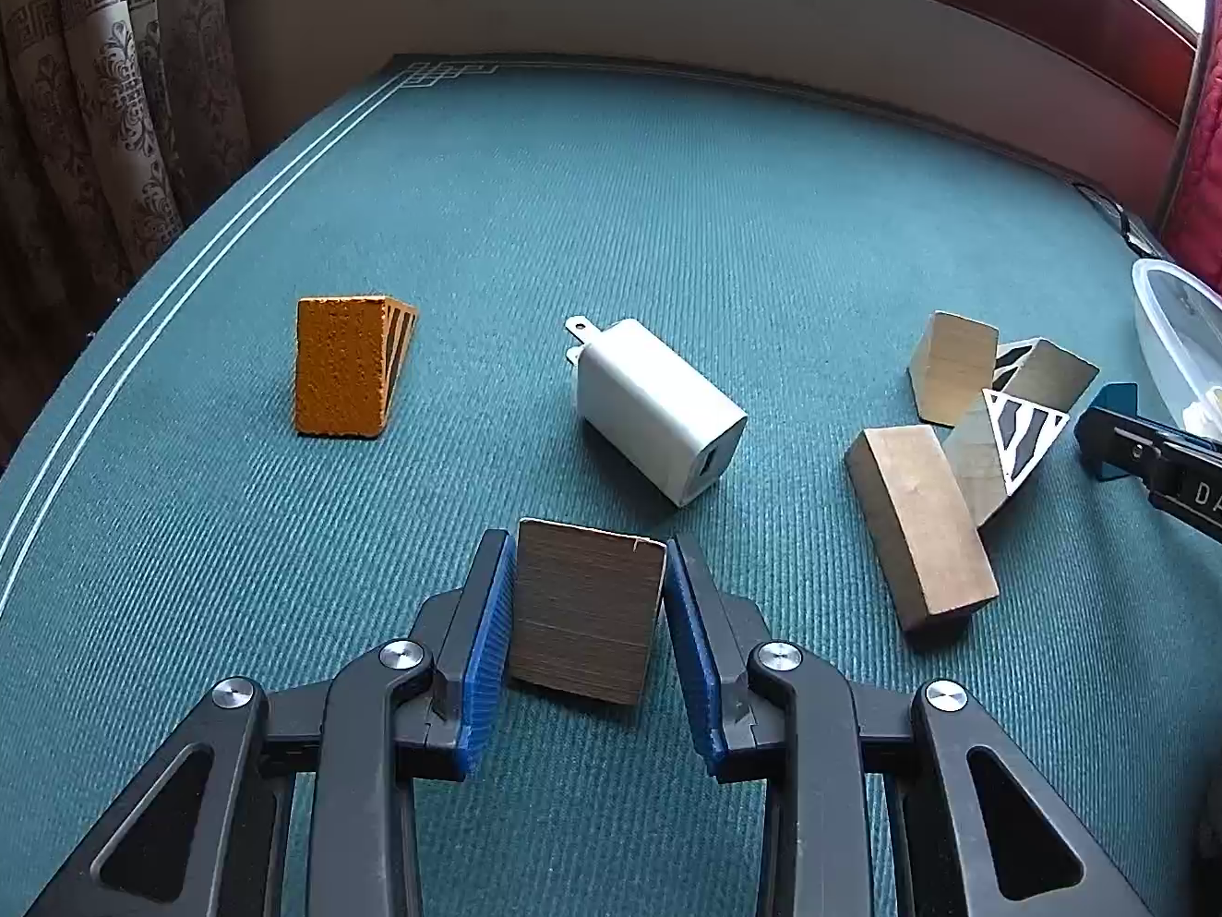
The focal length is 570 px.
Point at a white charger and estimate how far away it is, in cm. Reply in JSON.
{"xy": [660, 412], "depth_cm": 13.3}
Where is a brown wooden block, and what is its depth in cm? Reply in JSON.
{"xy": [586, 615], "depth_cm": 10.7}
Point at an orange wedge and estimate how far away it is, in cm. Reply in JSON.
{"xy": [341, 366], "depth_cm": 15.7}
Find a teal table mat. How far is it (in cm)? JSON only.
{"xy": [678, 218], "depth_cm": 24.8}
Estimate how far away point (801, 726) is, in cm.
6.1
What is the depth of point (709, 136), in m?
0.320
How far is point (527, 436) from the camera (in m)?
0.162
